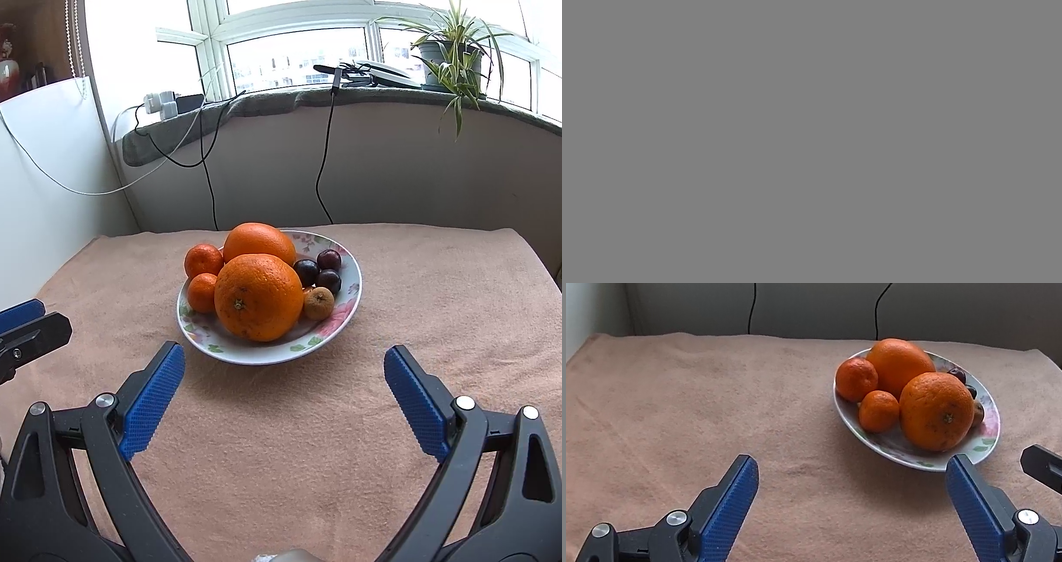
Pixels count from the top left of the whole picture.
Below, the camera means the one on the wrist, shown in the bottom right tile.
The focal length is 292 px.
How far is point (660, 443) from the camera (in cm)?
22.6
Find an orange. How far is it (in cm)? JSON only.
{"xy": [936, 411], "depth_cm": 23.4}
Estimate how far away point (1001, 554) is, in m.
0.063
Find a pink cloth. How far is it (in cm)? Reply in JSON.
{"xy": [668, 425], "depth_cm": 24.4}
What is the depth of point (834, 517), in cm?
20.7
